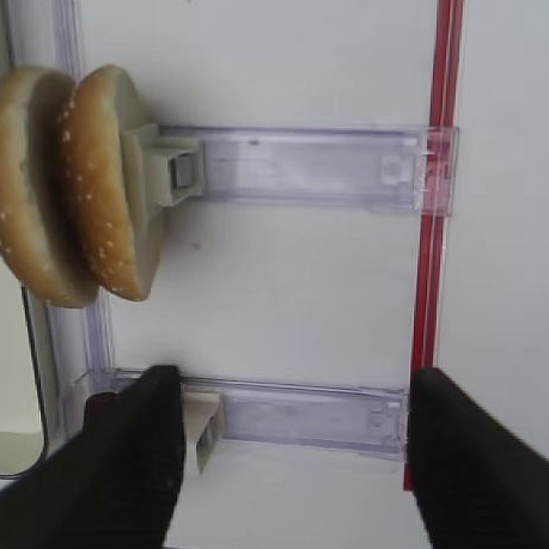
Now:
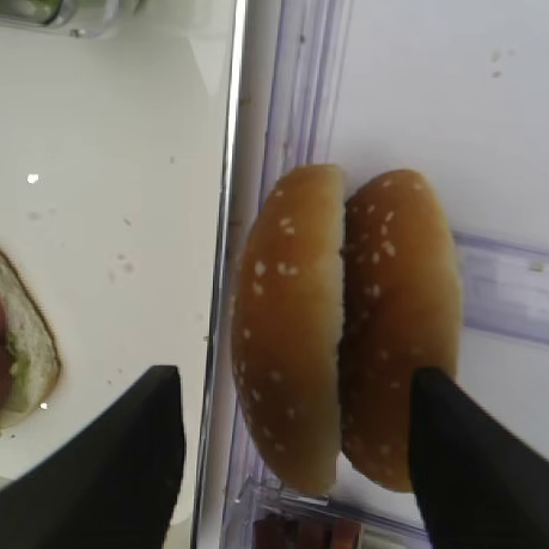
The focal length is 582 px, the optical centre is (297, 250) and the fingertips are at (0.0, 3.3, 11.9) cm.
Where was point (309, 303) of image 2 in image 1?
[0, 137]
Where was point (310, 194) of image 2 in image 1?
[11, 75]
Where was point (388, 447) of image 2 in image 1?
[102, 250]
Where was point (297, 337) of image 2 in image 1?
out of view
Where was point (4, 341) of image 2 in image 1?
out of view
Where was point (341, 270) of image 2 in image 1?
[24, 116]
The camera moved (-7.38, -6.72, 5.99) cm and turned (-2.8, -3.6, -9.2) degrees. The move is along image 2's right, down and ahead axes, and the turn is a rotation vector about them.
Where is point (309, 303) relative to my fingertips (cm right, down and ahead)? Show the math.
Same point in image 1: (0, 137)
Lens distortion: small
Corrected for the turn = (0, 137) rotated by (2.8, 3.6, 9.2) degrees = (65, 68)
Parallax in x = 65 - 309 = -244 px
Pixels from centre = 65 - 297 = -232 px
Depth = (focal length * move right - pixels from centre * move ahead) / parallax = (582 * (-7.38) - (-232) * 5.99) / (-244) = (-4295.16 - (-1389.68)) / (-244) = -2905.48 / (-244) = 11.9 cm
Right of the camera = (x - centre x) * depth / focal length = (309 - 297) * 11.9 / 582 = 0.2 cm
Down from the camera = (y - centre y) * depth / focal length = (303 - 250) * 11.9 / 582 = 1.1 cm
Offset = (right, down, depth) - fingertips = (0.2, 1.1, 11.9) - (0.0, 3.3, 11.9) = (0.2, -2.2, 0.0) cm
Would closing now pinch that exact spot? no
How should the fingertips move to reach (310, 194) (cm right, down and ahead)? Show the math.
Same point in image 1: (11, 75)
Lens distortion: small
Corrected for the turn = (11, 75) rotated by (2.8, 3.6, 9.2) degrees = (84, 8)
Parallax in x = 84 - 310 = -226 px
Pixels from centre = 84 - 297 = -213 px
Depth = (focal length * move right - pixels from centre * move ahead) / parallax = (582 * (-7.38) - (-213) * 5.99) / (-226) = (-4295.16 - (-1275.87)) / (-226) = -3019.29 / (-226) = 13.4 cm
Right of the camera = (x - centre x) * depth / focal length = (310 - 297) * 13.4 / 582 = 0.3 cm
Down from the camera = (y - centre y) * depth / focal length = (194 - 250) * 13.4 / 582 = -1.3 cm
Offset = (right, down, depth) - fingertips = (0.3, -1.3, 13.4) - (0.0, 3.3, 11.9) = (0.3, -4.6, 1.5) cm
Would closing now pinch that exact spot? no
